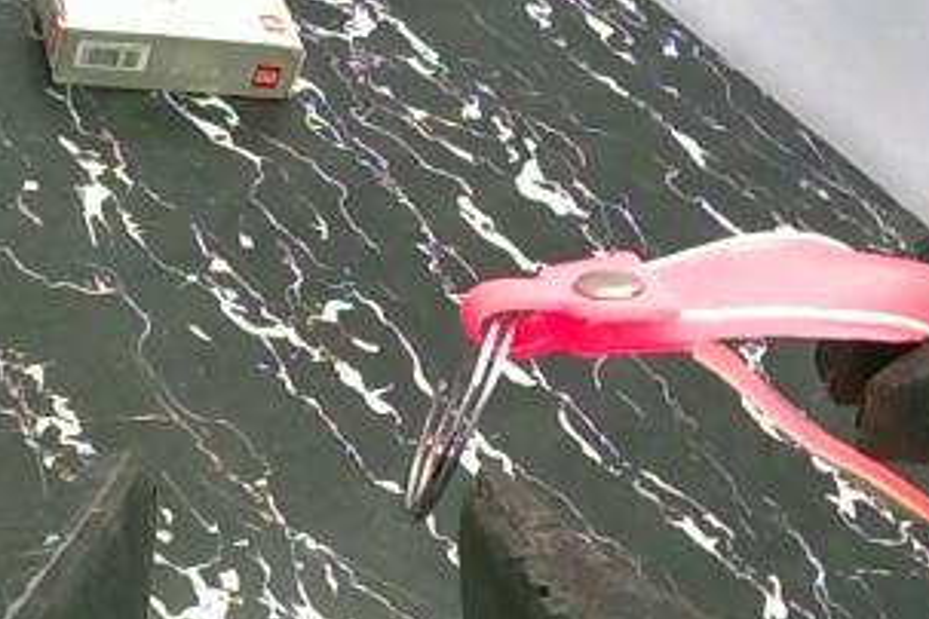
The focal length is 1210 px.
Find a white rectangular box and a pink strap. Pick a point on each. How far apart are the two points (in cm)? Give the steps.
White rectangular box: at (130, 26), depth ≈ 52.5 cm
Pink strap: at (771, 286), depth ≈ 14.0 cm
Offset in the image plane ≈ 18.8 cm
Depth offset = 52.5 − 14.0 = 38.5 cm
Straight-line distance = √(offset in the image plane² + depth offset²) = √(18.8² + 38.5²) = 42.8 cm
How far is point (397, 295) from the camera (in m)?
0.51
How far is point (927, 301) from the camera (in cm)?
14.3
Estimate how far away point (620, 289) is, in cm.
13.5
